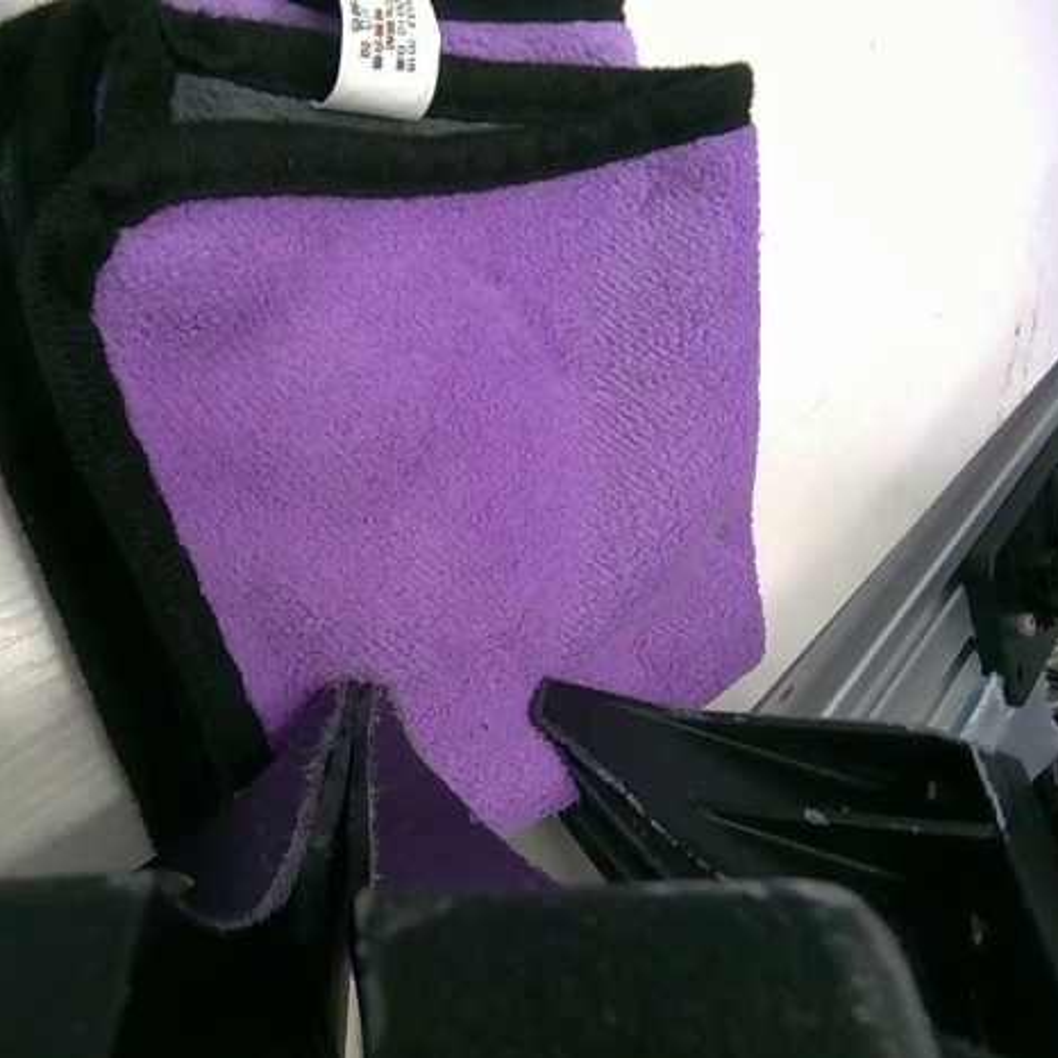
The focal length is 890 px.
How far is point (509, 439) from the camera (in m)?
0.164
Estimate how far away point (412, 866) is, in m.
0.076
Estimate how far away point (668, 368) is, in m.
0.177
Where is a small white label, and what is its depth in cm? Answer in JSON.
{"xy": [389, 35], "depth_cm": 13.3}
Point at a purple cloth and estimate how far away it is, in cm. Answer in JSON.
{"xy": [450, 443], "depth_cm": 15.5}
